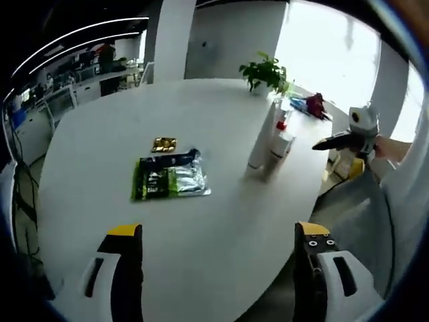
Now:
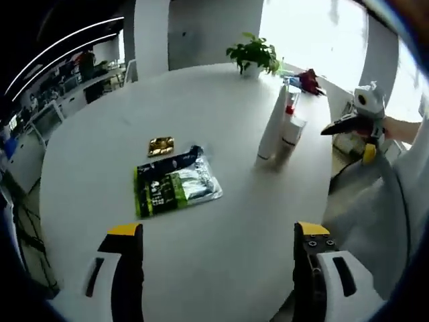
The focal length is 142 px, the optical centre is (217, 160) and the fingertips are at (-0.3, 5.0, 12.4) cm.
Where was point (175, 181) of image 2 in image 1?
[170, 175]
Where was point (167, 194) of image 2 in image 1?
[161, 184]
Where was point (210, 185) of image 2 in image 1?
[201, 183]
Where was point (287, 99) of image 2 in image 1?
[280, 116]
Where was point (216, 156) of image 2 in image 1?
[211, 160]
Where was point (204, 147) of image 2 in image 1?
[202, 151]
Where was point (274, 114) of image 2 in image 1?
[264, 127]
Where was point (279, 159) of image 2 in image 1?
[267, 170]
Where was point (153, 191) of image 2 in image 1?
[150, 180]
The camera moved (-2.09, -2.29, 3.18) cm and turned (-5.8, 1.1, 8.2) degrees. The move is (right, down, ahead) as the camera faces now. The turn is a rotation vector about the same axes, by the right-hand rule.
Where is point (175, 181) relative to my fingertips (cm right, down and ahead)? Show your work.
In image 1: (170, 175)
Lens distortion: small
Without the rotation = (170, 175) rotated by (5.8, -1.1, -8.2) degrees = (169, 167)
Parallax in y = 167 - 181 = -14 px
Pixels from centre = 167 - 160 = 7 px
Depth = (focal length * move down - pixels from centre * move ahead) / parallax = (142 * (-2.29) - 7 * 3.18) / (-14) = (-325.18 - 22.26) / (-14) = -347.44 / (-14) = 24.8 cm
Right of the camera ~ -7.7 cm
Down from the camera ~ 3.8 cm
From the fingertips = (right, down, depth) - fingertips = (-7.7, 3.8, 24.8) - (-0.3, 5.0, 12.4) = (-7.4, -1.2, 12.4) cm
If I closed now, would that point be between the fingertips? no
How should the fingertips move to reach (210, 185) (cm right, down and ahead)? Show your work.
In image 1: (201, 183)
Lens distortion: small
Without the rotation = (201, 183) rotated by (5.8, -1.1, -8.2) degrees = (201, 171)
Parallax in y = 171 - 185 = -14 px
Pixels from centre = 171 - 160 = 11 px
Depth = (focal length * move down - pixels from centre * move ahead) / parallax = (142 * (-2.29) - 11 * 3.18) / (-14) = (-325.18 - 34.98) / (-14) = -360.16 / (-14) = 25.7 cm
Right of the camera = (x - centre x) * depth / focal length = (210 - 217) * 25.7 / 142 = -1.3 cm
Down from the camera = (y - centre y) * depth / focal length = (185 - 160) * 25.7 / 142 = 4.5 cm
From the fingertips = (right, down, depth) - fingertips = (-1.3, 4.5, 25.7) - (-0.3, 5.0, 12.4) = (-1.0, -0.5, 13.3) cm
If I closed now, would that point be between the fingertips? no
